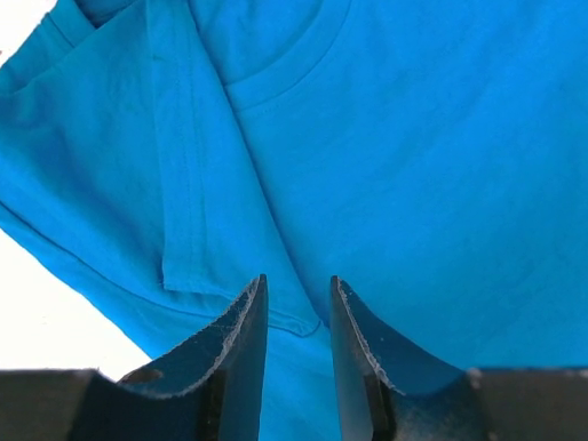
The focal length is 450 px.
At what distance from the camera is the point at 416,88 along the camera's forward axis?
0.226m

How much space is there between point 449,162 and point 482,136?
0.071ft

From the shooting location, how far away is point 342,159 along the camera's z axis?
0.731ft

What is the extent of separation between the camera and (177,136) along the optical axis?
22.6cm

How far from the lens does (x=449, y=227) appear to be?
0.714 ft

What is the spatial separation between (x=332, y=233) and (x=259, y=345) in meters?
0.112

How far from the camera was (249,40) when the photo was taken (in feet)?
0.759

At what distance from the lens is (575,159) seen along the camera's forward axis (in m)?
0.220

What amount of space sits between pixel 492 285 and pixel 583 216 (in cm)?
5.8

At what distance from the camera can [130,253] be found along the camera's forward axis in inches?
8.68

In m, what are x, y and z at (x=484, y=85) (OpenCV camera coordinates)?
(0.097, -0.069, 0.225)

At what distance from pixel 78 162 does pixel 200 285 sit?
0.088 metres

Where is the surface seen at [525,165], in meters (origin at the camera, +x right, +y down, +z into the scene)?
(0.116, -0.028, 0.220)

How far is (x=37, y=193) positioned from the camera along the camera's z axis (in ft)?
0.704

